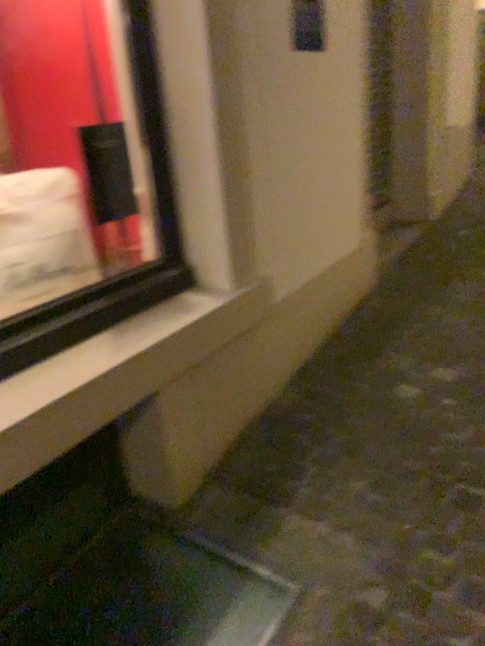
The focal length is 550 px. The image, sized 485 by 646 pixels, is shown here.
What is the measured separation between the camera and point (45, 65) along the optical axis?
2012 mm

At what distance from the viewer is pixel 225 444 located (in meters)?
2.06

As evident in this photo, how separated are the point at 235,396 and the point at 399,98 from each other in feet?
8.96

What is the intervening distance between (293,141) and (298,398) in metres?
1.08

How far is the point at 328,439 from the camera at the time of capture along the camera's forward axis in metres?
2.02

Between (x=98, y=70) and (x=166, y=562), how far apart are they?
63.9 inches

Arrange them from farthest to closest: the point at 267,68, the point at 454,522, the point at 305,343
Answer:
the point at 305,343
the point at 267,68
the point at 454,522

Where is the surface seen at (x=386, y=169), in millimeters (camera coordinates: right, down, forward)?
(1069, -1083, 4016)

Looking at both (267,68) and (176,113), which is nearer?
(176,113)

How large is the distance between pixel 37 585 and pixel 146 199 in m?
1.24

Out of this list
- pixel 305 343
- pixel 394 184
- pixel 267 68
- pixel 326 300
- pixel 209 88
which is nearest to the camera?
pixel 209 88

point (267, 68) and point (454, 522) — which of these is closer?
point (454, 522)

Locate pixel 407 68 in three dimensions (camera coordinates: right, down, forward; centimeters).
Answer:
(114, -171, 375)

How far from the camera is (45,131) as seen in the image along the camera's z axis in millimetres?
2139

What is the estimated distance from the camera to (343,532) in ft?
5.39

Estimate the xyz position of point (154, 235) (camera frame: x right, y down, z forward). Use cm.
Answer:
(-31, -29, 191)

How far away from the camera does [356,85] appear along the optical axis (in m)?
3.91

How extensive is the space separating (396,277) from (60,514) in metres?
2.31

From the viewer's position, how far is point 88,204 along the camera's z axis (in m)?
2.04

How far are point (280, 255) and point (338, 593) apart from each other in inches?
52.5

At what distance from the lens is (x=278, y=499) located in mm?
1787

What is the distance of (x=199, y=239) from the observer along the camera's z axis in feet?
6.11

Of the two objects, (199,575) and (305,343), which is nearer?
(199,575)
